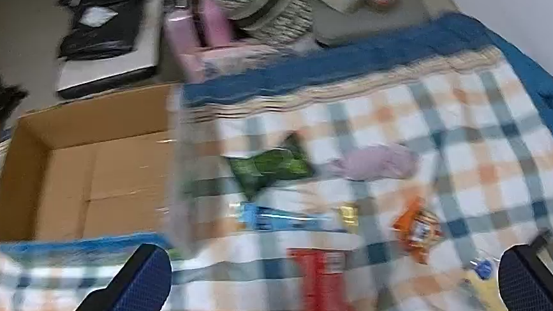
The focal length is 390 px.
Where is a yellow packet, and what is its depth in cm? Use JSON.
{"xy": [485, 292], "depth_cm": 45.7}
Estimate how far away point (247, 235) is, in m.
0.551
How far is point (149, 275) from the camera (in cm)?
9.5
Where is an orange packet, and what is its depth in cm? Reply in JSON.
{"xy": [418, 228], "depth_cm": 54.7}
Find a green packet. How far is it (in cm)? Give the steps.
Pixel: (271, 167)
Opposite edges: (235, 181), (306, 153)
Span in the image = √((306 - 235)² + (181 - 153)²) = 76 px
Physical span ≈ 12.0 cm
Depth = focal length · physical span / span in the image = 390 · 12.0 / 76 = 61.6 cm
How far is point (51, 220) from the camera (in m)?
0.552
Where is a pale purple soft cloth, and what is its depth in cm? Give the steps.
Pixel: (376, 162)
Opposite edges: (328, 165), (417, 160)
Span in the image = √((417 - 328)² + (165 - 160)²) = 89 px
Physical span ≈ 14.0 cm
Depth = focal length · physical span / span in the image = 390 · 14.0 / 89 = 61.3 cm
